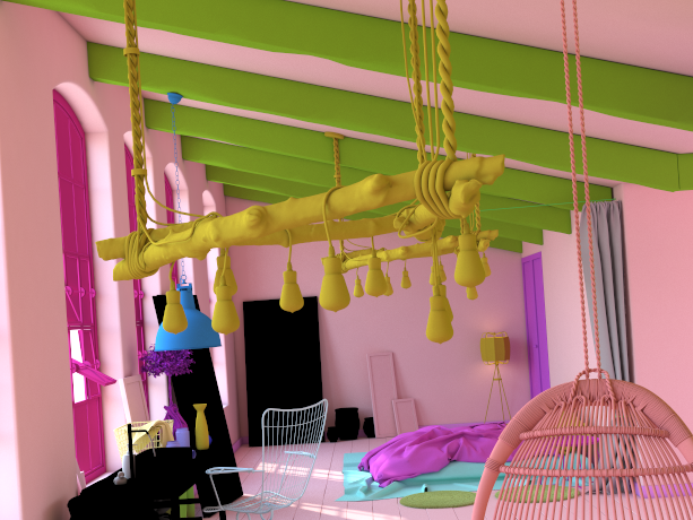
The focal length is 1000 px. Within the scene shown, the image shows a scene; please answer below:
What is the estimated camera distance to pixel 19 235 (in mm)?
5927

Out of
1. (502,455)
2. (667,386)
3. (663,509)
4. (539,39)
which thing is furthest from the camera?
(667,386)

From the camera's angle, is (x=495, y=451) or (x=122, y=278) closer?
(x=495, y=451)

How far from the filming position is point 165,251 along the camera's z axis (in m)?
3.87

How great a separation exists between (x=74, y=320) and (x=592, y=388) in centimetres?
499

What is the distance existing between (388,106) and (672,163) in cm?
220

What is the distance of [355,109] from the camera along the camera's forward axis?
7.78 m

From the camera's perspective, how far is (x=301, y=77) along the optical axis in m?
7.65

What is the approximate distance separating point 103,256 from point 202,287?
8537 millimetres

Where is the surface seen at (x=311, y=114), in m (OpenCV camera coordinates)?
(-0.27, -1.12, 7.78)

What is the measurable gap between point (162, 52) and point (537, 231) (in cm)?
716

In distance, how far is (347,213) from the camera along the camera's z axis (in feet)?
10.7

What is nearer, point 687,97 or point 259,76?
point 687,97

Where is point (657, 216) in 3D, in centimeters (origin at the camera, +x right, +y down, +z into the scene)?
(288, -40, 939)

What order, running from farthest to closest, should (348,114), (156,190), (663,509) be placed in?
(156,190)
(663,509)
(348,114)

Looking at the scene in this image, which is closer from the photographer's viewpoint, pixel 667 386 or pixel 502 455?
pixel 502 455

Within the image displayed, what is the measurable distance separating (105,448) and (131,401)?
446mm

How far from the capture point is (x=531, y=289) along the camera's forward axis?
1463 cm

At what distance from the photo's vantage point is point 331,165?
38.8ft

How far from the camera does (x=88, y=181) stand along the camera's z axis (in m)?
8.31

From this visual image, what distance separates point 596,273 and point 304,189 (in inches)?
205

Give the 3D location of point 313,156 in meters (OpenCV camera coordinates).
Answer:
(-0.32, -1.00, 9.80)

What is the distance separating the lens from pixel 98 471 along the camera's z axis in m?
7.95
